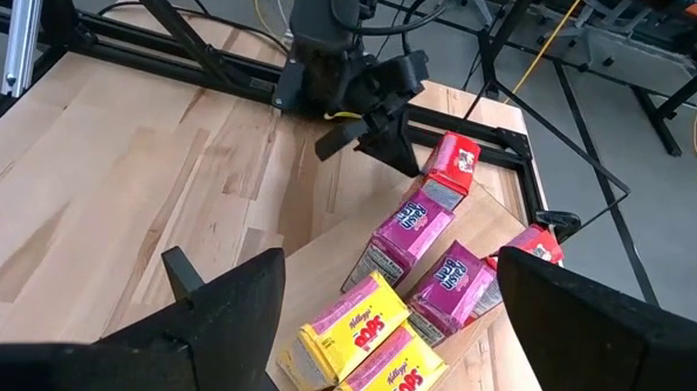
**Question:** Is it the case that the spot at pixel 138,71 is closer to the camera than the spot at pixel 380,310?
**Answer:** no

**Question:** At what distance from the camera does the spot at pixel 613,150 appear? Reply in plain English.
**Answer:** The distance between the lens and the spot at pixel 613,150 is 2.409 m.

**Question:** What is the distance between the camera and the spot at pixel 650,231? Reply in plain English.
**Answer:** The camera depth at the spot at pixel 650,231 is 2.026 m.

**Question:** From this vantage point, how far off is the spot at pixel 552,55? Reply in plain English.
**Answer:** The spot at pixel 552,55 lies at roughly 2.980 m from the camera.

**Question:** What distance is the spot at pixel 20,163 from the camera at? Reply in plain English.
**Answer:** The spot at pixel 20,163 is at a depth of 0.435 m.

